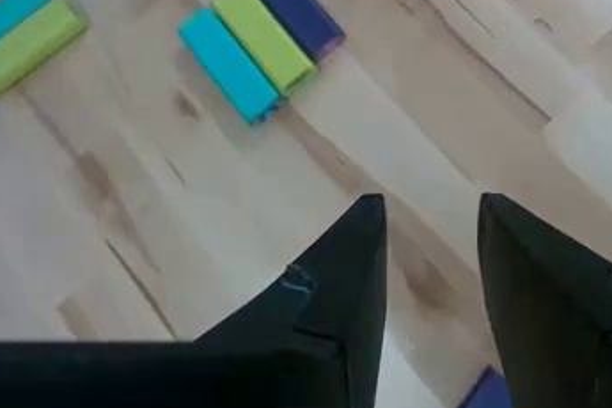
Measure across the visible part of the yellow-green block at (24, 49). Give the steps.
True size ≈ 2.6 cm
Opposite edges: (11, 32), (37, 65)
Apparent size = √((37 − 11)² + (65 − 32)²) = 42 px
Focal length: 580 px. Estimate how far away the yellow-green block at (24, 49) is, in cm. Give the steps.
Distance = focal length × true size / apparent size = 580 × 2.6 / 42 = 35.9 cm
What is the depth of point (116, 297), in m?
0.32
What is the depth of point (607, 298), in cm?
6.7
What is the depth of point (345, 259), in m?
0.08
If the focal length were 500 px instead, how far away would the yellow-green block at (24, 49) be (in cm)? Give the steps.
Distance = focal length × true size / apparent size = 500 × 2.6 / 42 = 31.0 cm
